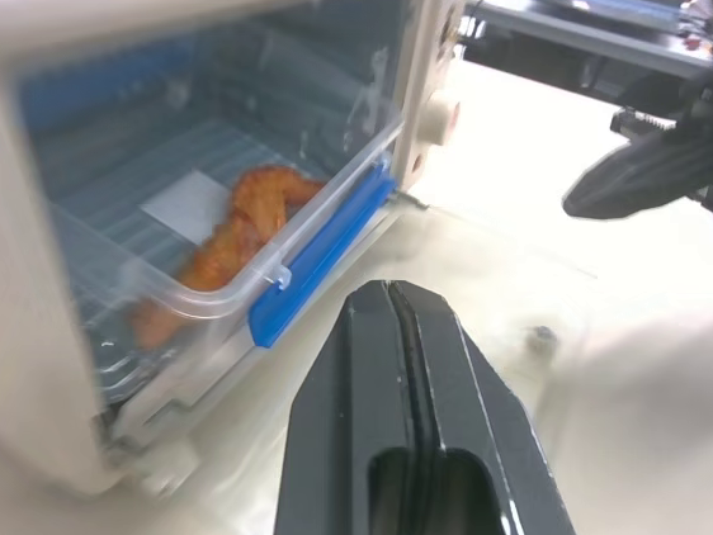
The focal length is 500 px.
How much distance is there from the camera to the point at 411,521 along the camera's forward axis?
0.063m

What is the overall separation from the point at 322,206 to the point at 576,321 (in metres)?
0.188

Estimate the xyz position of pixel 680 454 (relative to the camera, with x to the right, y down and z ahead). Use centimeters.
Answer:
(16.5, 9.6, 25.1)

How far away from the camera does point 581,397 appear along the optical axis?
271mm

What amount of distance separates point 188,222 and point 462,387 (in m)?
0.249

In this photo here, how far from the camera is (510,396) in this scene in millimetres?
67

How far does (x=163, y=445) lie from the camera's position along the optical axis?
19.9 cm

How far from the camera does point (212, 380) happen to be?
207 millimetres

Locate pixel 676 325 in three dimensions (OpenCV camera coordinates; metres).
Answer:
(0.211, 0.038, 0.325)

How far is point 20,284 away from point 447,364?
106 mm

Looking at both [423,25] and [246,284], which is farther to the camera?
[423,25]

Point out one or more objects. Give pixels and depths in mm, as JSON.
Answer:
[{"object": "blue clip strip", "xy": [324, 256], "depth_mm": 238}]

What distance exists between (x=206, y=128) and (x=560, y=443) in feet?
0.983

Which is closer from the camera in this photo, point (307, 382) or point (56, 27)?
point (307, 382)

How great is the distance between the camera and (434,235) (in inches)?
14.41

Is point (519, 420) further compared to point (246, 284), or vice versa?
point (246, 284)

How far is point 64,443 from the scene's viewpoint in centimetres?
16.2

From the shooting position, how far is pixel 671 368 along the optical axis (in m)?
0.295
